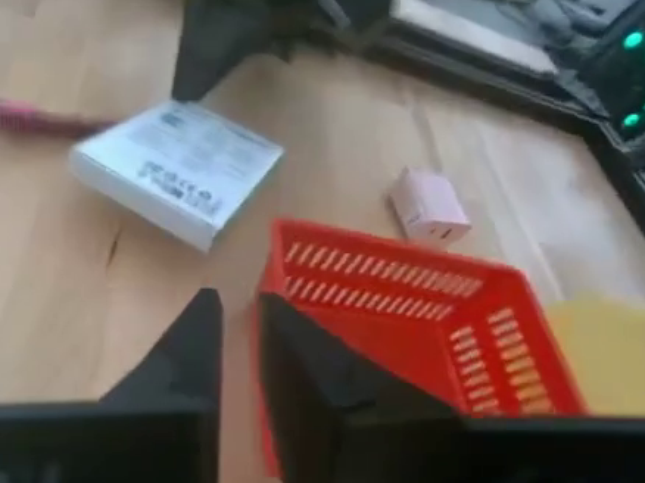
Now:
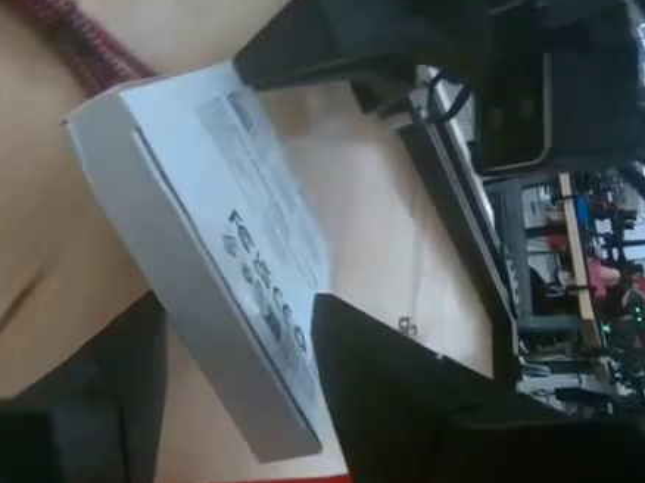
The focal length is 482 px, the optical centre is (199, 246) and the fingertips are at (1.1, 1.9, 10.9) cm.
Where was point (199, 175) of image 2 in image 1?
[129, 159]
